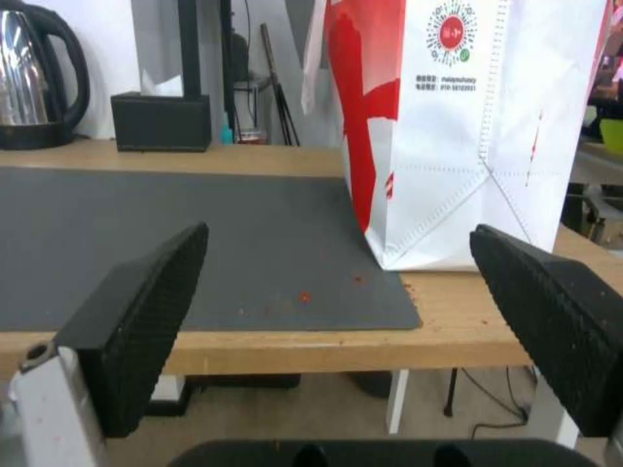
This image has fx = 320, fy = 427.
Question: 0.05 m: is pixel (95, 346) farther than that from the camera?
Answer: Yes

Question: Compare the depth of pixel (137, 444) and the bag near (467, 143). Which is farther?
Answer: Pixel (137, 444)

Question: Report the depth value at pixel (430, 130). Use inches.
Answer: Around 12.4 in

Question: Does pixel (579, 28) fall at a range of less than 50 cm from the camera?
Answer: Yes

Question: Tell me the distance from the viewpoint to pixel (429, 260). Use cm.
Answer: Around 35.0 cm

